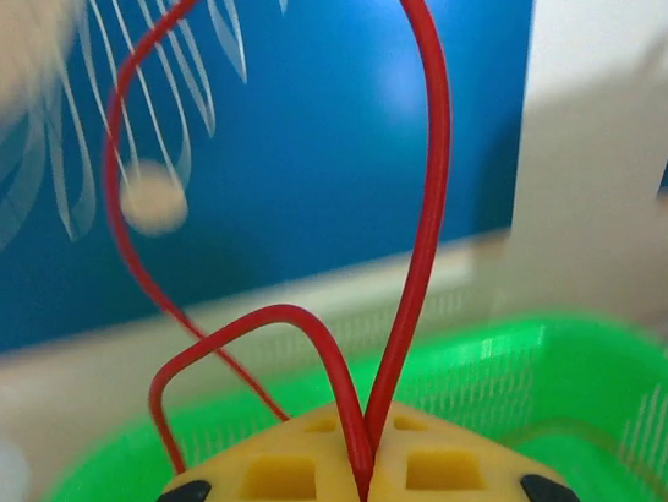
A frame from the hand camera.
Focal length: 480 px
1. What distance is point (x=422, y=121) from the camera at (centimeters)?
28.1
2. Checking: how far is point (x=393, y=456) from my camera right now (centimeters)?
7.0
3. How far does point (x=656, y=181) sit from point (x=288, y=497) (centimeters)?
38.4
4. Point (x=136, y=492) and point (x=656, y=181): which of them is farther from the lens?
point (x=656, y=181)
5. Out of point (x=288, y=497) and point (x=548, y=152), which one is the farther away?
point (x=548, y=152)
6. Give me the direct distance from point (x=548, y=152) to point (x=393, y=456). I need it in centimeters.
29.4
